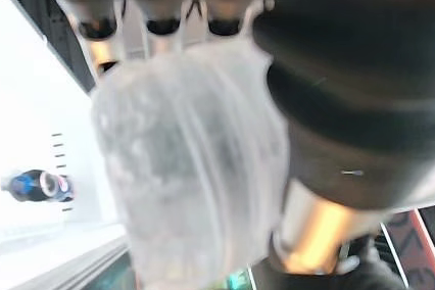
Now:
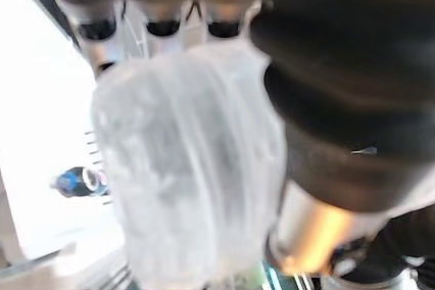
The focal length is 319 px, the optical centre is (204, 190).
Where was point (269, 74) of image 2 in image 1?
on the gripper
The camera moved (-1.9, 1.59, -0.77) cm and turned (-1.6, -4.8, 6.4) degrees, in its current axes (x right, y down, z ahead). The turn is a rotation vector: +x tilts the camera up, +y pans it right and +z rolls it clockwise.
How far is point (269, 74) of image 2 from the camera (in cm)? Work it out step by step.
In image 1: it moves with the camera, so can't triangulate
Estimated depth ≈ 8.1 cm
